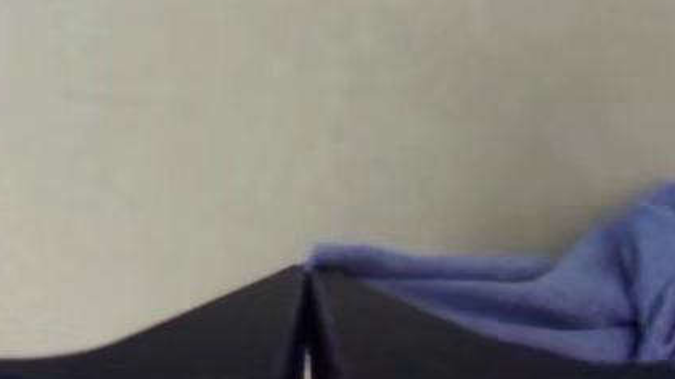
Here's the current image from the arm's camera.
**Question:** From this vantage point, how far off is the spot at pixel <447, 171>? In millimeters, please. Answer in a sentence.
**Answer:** The z-distance from the camera to the spot at pixel <447, 171> is 297 millimetres.

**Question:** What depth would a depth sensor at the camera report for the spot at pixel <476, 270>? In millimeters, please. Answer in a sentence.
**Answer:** The camera is separated from the spot at pixel <476, 270> by 274 millimetres.

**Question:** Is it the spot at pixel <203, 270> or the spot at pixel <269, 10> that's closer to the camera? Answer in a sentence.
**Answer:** Of the two, the spot at pixel <203, 270> and the spot at pixel <269, 10>, the one nearest the camera is the spot at pixel <203, 270>.

